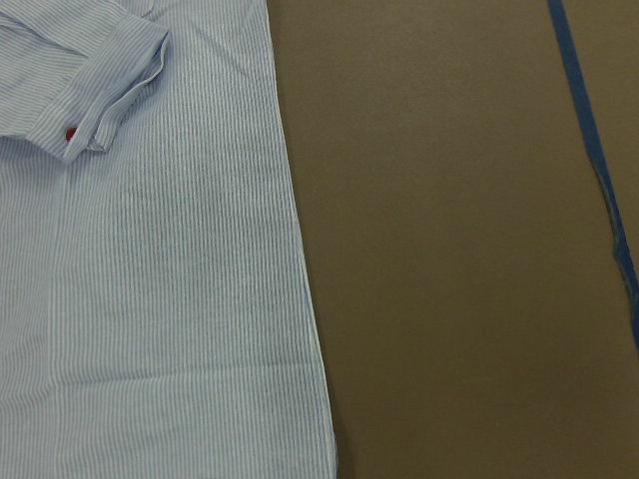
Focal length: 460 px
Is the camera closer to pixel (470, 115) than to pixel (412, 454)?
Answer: No.
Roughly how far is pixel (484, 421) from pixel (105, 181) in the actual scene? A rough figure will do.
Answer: It comes to 27 centimetres.
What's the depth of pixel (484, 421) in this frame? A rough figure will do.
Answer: I'd estimate 25 centimetres.
